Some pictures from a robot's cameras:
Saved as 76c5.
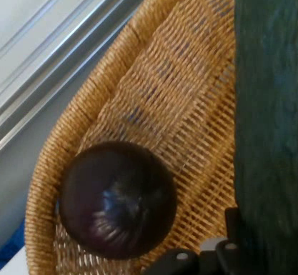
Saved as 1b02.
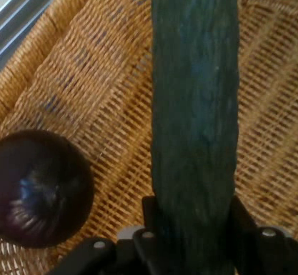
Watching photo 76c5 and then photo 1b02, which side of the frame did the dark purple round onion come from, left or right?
Right
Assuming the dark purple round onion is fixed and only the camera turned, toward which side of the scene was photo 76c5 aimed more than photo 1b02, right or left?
Left
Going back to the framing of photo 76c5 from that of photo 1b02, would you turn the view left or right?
Left
